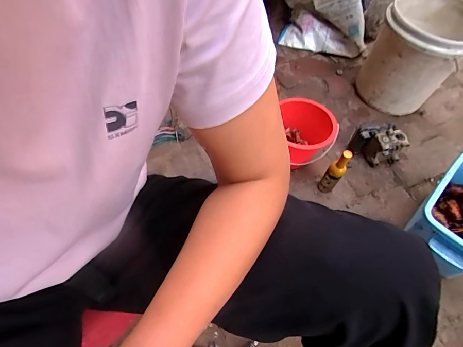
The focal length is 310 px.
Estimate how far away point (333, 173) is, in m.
0.84
